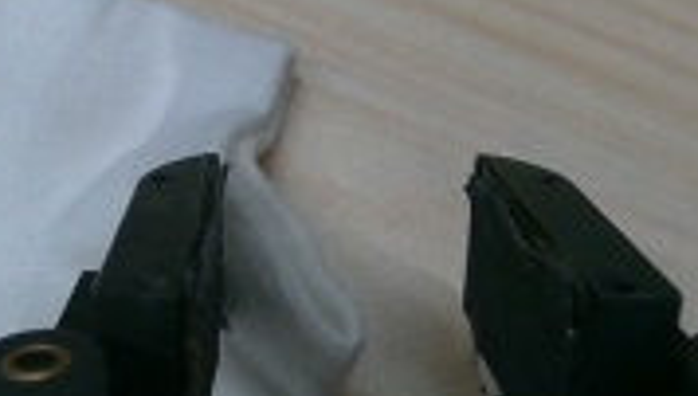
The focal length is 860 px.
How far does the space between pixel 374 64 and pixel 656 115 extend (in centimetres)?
4.4

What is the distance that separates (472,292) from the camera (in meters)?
0.11

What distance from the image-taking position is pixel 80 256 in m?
0.11

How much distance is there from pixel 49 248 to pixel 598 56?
0.295 ft

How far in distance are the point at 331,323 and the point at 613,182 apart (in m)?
0.05

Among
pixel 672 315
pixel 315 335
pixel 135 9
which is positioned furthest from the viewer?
pixel 135 9

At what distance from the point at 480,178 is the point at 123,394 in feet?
0.15

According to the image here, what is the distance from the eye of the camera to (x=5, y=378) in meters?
0.06

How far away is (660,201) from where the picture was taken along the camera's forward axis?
0.13 meters

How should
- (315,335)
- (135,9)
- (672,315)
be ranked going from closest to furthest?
(672,315) → (315,335) → (135,9)

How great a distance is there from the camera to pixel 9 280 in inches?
4.54

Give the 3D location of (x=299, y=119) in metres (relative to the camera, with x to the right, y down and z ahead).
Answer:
(-0.008, -0.012, 0.134)

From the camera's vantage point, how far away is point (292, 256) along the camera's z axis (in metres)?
0.10

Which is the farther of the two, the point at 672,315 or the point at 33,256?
the point at 33,256

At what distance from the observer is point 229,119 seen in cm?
12.3

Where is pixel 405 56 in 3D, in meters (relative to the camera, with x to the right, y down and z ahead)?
(0.009, -0.023, 0.140)

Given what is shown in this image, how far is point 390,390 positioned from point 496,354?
1.17 inches

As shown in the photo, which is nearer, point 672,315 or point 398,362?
point 672,315

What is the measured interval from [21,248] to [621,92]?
0.311 ft

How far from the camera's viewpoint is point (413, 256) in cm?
12.5

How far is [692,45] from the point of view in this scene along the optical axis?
14.1 cm

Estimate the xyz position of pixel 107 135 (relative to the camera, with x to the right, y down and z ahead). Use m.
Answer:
(-0.037, -0.010, 0.127)
